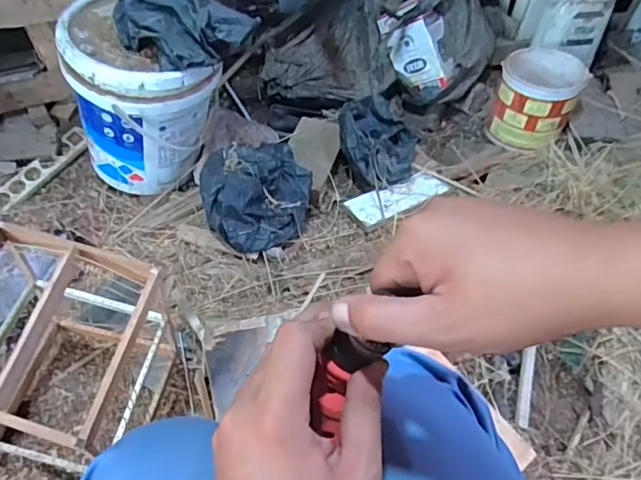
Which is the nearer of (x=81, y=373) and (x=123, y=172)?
(x=81, y=373)

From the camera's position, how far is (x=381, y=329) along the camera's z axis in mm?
262

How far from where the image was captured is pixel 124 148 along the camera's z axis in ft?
3.352

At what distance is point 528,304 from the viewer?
243mm

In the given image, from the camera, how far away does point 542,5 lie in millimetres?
1420

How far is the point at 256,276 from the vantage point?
103.4 cm

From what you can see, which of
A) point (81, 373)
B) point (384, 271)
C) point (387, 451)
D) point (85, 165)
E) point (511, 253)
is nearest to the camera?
point (511, 253)

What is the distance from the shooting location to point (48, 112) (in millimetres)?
1212

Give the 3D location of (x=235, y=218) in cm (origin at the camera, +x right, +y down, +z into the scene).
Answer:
(-17.3, -4.3, 103.6)

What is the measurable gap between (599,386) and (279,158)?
0.715 metres

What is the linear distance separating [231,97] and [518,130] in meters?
0.726

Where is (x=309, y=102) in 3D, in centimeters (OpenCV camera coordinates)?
(-3.1, -35.6, 133.8)

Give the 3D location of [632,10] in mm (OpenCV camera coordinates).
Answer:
(880, -654, 1564)

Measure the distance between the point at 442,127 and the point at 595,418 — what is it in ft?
2.527

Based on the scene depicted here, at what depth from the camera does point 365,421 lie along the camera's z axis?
0.282 metres

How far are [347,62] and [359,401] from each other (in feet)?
3.972

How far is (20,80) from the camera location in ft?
3.838

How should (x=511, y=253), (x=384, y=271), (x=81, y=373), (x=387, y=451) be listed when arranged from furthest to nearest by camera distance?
(x=81, y=373), (x=387, y=451), (x=384, y=271), (x=511, y=253)

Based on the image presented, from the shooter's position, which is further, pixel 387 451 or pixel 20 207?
pixel 20 207

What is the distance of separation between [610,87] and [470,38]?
0.375 m

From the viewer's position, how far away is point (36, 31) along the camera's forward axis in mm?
1056

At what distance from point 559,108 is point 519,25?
40.4 centimetres
